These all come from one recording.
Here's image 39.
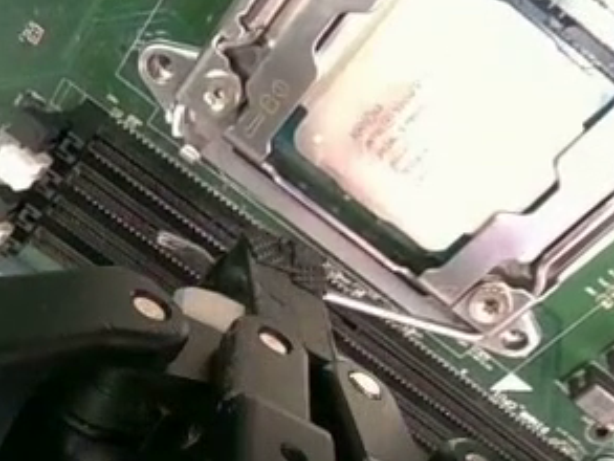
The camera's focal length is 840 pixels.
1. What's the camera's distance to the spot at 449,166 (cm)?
16.1 cm
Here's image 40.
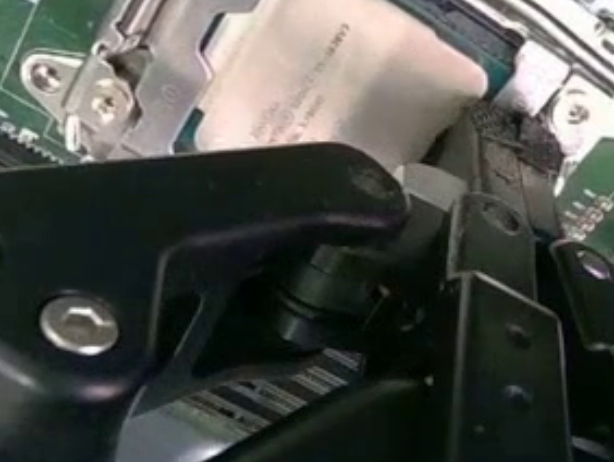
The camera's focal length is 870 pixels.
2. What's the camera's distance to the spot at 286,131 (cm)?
15.5 cm
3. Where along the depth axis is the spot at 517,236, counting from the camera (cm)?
11.7 cm
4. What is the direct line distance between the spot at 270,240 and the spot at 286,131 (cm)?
6.2 cm
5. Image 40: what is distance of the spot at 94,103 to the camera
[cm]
16.1 cm
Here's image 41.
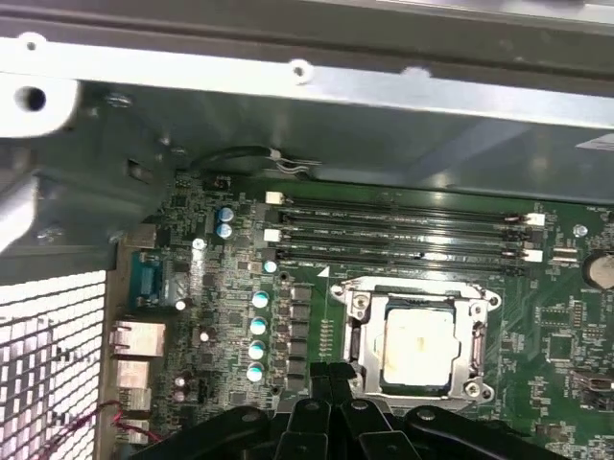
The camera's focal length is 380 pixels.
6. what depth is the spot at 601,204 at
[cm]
23.1 cm
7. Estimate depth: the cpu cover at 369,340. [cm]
21.7 cm
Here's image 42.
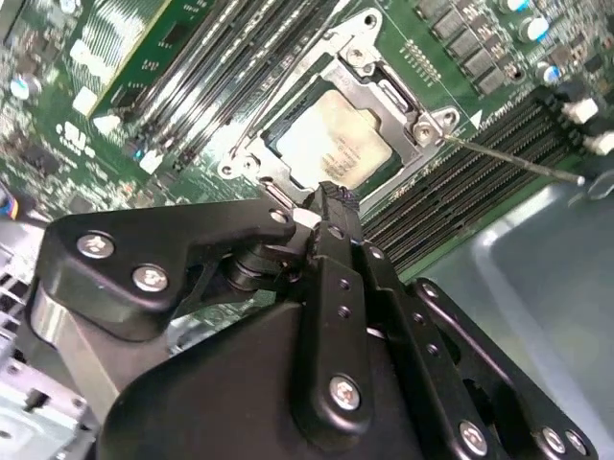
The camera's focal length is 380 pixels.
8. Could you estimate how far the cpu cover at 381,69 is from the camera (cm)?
16.3 cm
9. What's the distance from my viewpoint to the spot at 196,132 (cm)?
18.1 cm
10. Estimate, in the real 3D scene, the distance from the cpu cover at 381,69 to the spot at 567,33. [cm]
7.7 cm
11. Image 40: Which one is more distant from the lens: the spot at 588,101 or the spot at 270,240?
the spot at 588,101
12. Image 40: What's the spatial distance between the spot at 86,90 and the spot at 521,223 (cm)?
8.4 cm
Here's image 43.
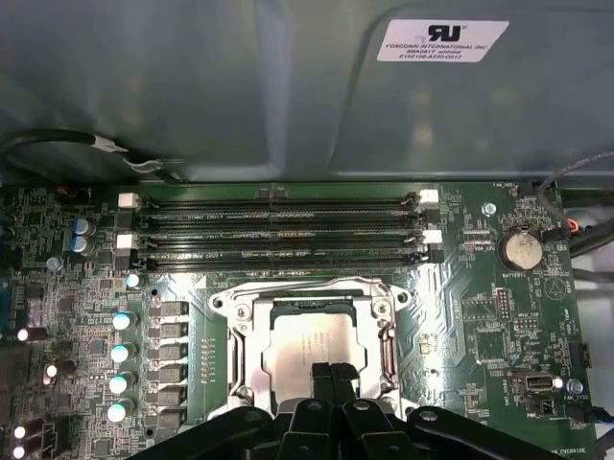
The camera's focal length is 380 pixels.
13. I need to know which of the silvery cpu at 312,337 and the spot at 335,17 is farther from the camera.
the silvery cpu at 312,337
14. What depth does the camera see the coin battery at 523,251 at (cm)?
19.9 cm
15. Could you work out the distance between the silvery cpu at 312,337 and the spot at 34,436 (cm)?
13.2 cm
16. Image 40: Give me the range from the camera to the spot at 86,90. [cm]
16.1 cm
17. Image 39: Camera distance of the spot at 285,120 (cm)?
16.2 cm
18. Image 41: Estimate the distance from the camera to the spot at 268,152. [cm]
17.2 cm
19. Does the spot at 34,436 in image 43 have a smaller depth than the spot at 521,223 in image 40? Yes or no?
no
